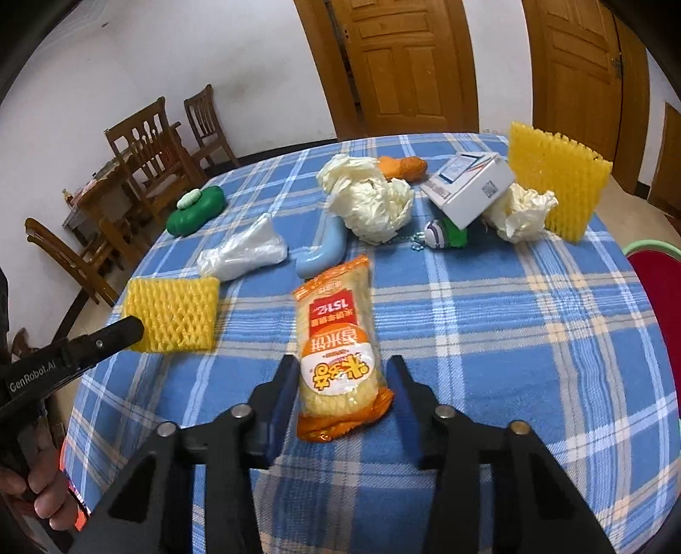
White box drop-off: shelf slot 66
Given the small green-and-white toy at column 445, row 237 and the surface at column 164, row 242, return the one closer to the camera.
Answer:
Between the small green-and-white toy at column 445, row 237 and the surface at column 164, row 242, the one closer to the camera is the small green-and-white toy at column 445, row 237.
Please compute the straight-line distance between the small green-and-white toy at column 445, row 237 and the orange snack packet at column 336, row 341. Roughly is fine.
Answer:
As the crow flies, the small green-and-white toy at column 445, row 237 to the orange snack packet at column 336, row 341 is 4 inches.
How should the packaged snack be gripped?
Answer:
Grip it gently by its sides so the contents don't get crushed.
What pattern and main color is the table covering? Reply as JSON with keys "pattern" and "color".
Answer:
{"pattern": "plaid", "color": "blue"}
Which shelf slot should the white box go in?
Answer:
The white box should go in shelf slot 66.
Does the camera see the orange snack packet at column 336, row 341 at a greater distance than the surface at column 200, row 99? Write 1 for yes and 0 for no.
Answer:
0
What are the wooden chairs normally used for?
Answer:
Sitting on
